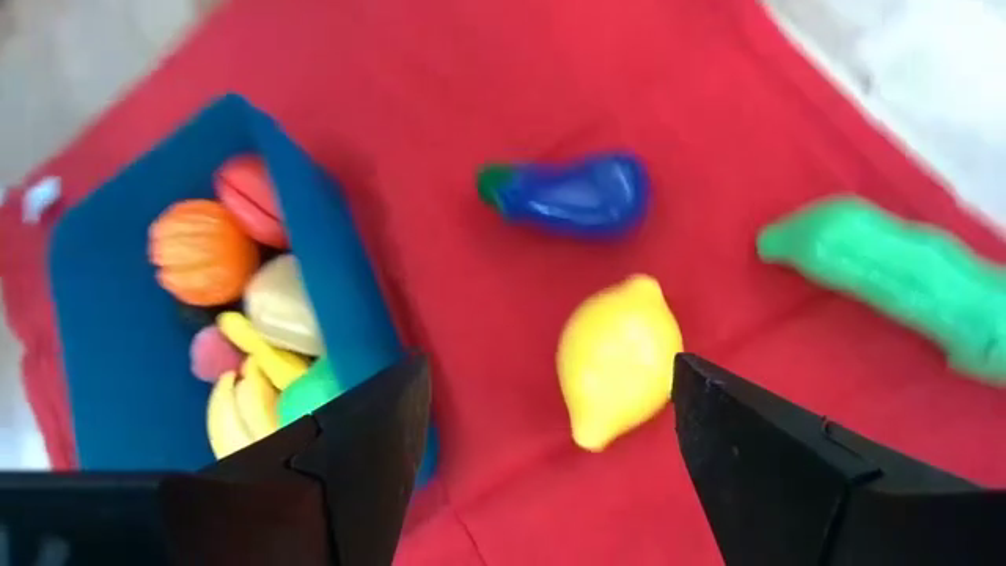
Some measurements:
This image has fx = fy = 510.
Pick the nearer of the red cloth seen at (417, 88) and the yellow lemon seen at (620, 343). yellow lemon
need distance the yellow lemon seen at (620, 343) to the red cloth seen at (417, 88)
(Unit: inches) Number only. 6.8
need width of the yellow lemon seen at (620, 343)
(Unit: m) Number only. 0.043
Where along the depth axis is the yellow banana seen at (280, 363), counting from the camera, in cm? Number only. 23.0
